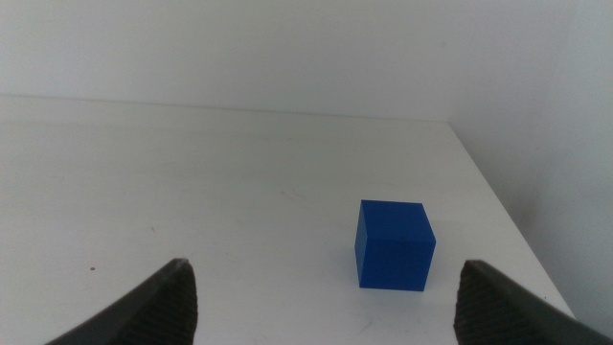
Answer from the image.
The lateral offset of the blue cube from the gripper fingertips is 5.6 centimeters to the right.
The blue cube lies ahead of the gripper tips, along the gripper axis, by 17.9 centimeters.
